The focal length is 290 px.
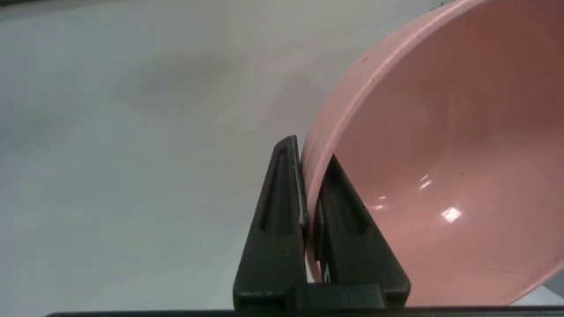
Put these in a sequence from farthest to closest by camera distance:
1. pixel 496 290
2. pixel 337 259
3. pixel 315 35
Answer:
pixel 315 35, pixel 496 290, pixel 337 259

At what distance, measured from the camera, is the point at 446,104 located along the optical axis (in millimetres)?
150

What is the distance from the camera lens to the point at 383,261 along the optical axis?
0.072 m

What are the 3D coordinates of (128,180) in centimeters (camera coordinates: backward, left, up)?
(-16.8, 8.9, -1.0)

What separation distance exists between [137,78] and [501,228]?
0.205 metres

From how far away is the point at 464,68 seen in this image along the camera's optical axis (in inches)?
5.30

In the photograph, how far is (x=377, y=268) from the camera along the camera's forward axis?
71mm

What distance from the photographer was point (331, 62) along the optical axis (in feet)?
0.673

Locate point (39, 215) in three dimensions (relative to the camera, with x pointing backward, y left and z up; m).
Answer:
(-0.151, 0.128, -0.028)

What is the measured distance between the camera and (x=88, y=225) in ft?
0.561

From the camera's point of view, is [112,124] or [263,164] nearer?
[112,124]

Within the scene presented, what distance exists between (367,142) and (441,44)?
0.180ft

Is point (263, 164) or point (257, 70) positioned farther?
point (263, 164)

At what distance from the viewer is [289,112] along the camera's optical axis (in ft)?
0.685

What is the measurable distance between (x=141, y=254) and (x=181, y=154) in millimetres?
88

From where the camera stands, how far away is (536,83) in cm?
13.0

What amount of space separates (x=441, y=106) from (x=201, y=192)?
0.528 feet

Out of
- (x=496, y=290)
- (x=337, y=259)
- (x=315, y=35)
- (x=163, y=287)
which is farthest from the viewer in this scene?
(x=163, y=287)

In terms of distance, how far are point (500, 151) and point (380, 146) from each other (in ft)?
0.218

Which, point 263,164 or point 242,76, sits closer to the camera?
point 242,76

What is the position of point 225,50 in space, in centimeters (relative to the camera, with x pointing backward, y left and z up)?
(-15.5, 2.9, 6.1)

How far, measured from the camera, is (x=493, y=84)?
139 millimetres

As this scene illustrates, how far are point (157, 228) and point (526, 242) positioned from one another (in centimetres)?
22.2
